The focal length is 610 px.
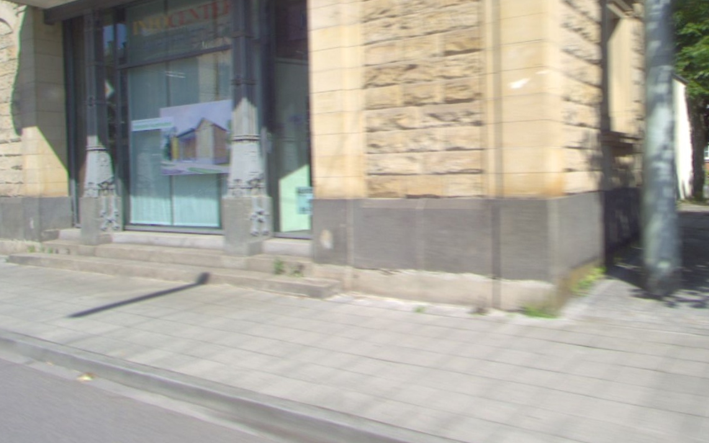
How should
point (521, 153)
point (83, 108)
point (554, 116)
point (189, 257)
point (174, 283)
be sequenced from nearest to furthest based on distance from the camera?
1. point (521, 153)
2. point (554, 116)
3. point (174, 283)
4. point (189, 257)
5. point (83, 108)

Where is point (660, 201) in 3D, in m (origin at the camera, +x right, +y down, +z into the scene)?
(8.21, -0.50, 15.50)

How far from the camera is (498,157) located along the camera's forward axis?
5.81 metres

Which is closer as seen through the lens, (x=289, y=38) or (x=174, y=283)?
(x=289, y=38)

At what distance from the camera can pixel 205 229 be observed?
8534mm

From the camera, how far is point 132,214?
433 inches

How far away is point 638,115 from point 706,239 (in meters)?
6.52

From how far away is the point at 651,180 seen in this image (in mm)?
15872

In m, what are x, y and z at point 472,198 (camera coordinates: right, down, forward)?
(1.17, -0.21, 5.92)

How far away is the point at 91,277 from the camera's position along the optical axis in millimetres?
8927

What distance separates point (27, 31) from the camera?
11337 mm

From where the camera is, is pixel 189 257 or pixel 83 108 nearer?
pixel 189 257

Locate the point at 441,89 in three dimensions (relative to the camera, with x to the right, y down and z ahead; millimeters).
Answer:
(897, -1300, 6119)

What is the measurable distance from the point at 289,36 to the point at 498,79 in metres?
2.76

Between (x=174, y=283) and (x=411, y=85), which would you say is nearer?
(x=411, y=85)

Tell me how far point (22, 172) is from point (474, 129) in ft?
29.4

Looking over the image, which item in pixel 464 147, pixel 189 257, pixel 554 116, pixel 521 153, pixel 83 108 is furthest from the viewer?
pixel 83 108

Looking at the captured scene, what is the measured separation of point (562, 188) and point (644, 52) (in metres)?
15.6

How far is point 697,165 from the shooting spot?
43.4 m

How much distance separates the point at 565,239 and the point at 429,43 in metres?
3.04

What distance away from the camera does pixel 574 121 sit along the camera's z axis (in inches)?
325

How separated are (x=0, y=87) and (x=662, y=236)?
11936mm

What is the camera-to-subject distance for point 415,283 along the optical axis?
6.46 metres
